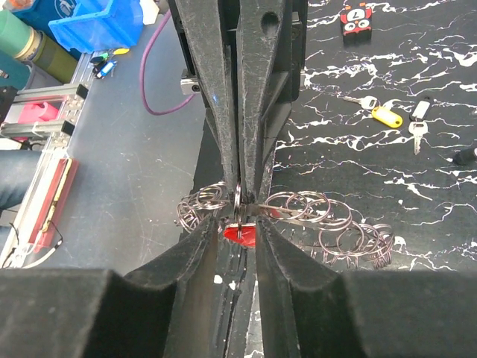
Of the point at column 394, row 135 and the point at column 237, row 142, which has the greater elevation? point at column 237, row 142
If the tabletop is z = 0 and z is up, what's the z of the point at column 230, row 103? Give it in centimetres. 35.0
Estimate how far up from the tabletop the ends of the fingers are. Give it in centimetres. 31.7
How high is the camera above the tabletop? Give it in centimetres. 45.4
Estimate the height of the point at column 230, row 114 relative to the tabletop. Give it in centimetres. 34.8
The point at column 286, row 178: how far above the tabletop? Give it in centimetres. 0.0
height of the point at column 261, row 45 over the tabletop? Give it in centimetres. 36.0
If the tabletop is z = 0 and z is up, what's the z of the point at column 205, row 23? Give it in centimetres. 37.0
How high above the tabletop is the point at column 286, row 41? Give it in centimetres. 34.1
